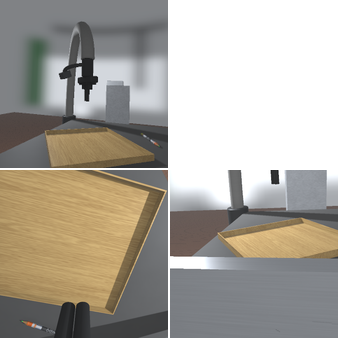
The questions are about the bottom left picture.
> Tell me how far into the scene the tray @ (x=63, y=233) sits, measured from the camera.
22.8 centimeters
> need distance the tray @ (x=63, y=233) to the pencil @ (x=39, y=327)
27.1 centimeters
> Distance from camera: which is greater, the pencil @ (x=39, y=327) or pixel (x=50, y=243)?
the pencil @ (x=39, y=327)
> does pixel (x=6, y=316) sit further than 10 centimeters away from the lens
yes
> Distance of pixel (x=55, y=193) from camera < 50 centimeters?
yes
> please estimate depth for pixel (x=96, y=248)
23.8 centimeters
> is pixel (x=74, y=175) more distant from the lens than pixel (x=25, y=337)
no
